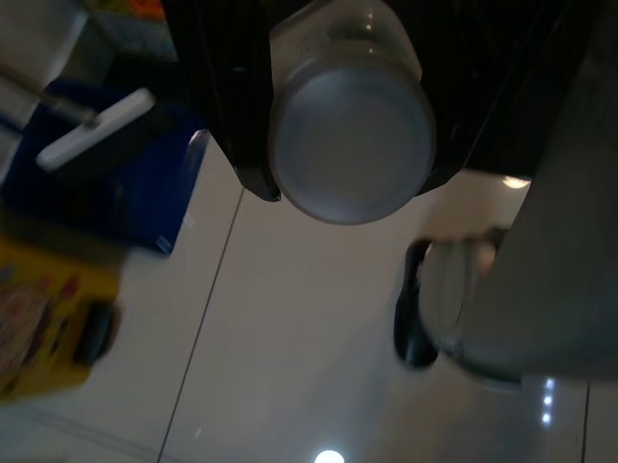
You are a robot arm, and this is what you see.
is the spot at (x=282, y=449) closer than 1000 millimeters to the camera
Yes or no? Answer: Yes
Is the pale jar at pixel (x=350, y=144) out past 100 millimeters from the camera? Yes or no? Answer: No
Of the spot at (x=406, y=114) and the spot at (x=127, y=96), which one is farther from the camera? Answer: The spot at (x=127, y=96)
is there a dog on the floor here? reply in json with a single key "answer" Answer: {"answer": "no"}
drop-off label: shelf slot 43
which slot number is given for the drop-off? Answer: slot 43
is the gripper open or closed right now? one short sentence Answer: it's closed around a pale container.
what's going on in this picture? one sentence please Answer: a dark gripper holds a pale round-ended container above a shiny tiled floor, with a blue bin and a yellow box off to the left and what looks like someone's leg and dark shoe on the right.
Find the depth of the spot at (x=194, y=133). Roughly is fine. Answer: 646 millimeters
